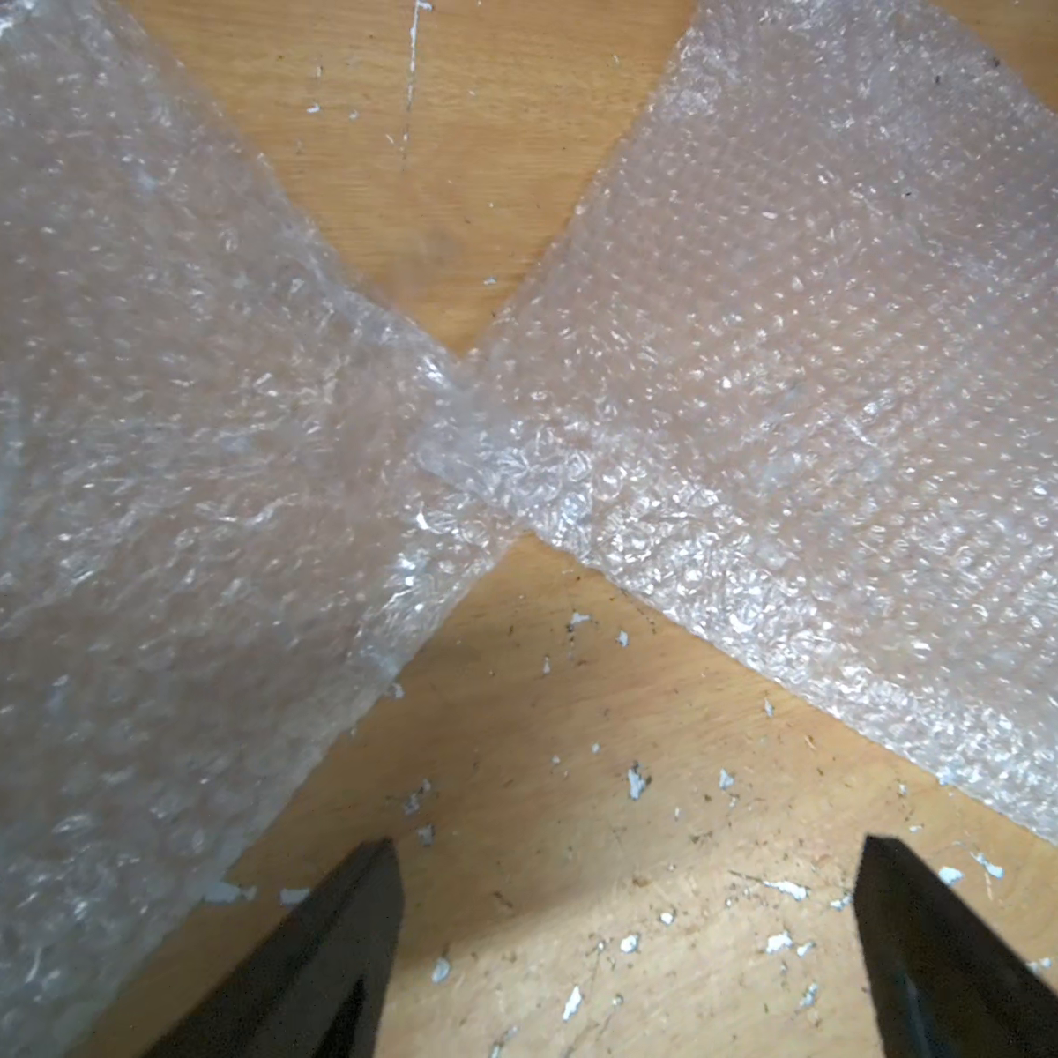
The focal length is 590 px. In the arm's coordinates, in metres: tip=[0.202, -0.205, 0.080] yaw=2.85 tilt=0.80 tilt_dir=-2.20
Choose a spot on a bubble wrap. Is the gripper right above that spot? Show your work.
Bubble wrap: pixel (881, 391)
Spot straight below the gripper: (522, 802)
Gap right in the picture ≈ 0.131 m
Gap up in the picture ≈ 0.132 m
Picture right, in the arm's axes = (cos(yaw), sin(yaw)) = (cos(2.85), sin(2.85)) = (-0.958, 0.287)
Picture up, in the arm's axes = (-sin(yaw), cos(yaw)) = (-0.287, -0.958)
Move = gap right · picture right + gap up · picture up = 0.131 · (-0.958, 0.287) + 0.132 · (-0.287, -0.958) = (-0.163, -0.089) m
New position = tip + move = (0.202, -0.205) + (-0.163, -0.089) = (0.039, -0.294) m
Length of the move = √((-0.163)² + (-0.089)²) = 0.186 m
Lined up (within 0.02 m)? 0.186 ≥ 0.02, so no
